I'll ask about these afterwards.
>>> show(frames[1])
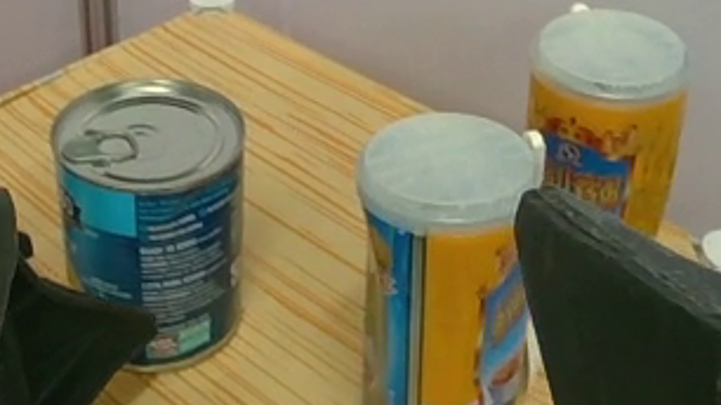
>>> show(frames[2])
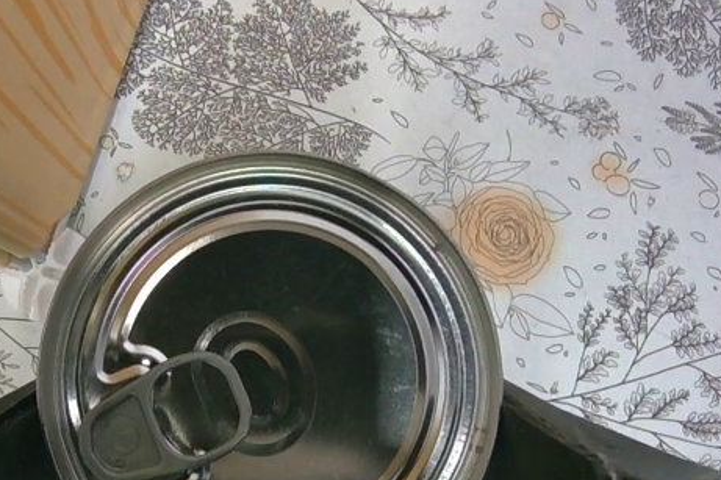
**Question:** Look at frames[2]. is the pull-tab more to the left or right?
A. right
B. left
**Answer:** B. left

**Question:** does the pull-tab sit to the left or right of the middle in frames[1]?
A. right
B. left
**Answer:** B. left

